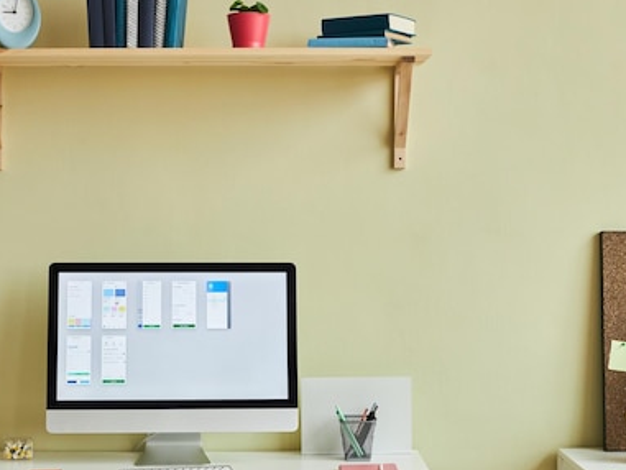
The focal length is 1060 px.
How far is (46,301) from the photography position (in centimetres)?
295

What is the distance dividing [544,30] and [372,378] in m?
1.09

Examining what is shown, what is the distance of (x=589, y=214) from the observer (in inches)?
119

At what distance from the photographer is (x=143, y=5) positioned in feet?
8.98

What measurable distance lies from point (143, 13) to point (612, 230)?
1422 millimetres

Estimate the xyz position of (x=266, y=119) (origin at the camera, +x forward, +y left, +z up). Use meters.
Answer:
(2.96, 0.13, 0.32)

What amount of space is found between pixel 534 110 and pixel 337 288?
746 millimetres

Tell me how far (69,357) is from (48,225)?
1.32ft

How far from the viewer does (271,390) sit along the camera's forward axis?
2.77 meters

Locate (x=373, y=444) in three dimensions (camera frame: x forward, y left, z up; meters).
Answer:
(2.91, -0.17, -0.58)

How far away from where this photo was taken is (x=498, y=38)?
2989mm

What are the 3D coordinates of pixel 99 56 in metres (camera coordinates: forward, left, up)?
(2.73, 0.55, 0.45)

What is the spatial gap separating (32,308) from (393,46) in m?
1.22

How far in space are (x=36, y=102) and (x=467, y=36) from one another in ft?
3.96

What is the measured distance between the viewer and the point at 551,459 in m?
3.01

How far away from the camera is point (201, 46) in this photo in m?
2.93

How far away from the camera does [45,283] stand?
9.68 ft

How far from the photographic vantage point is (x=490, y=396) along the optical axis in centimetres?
300
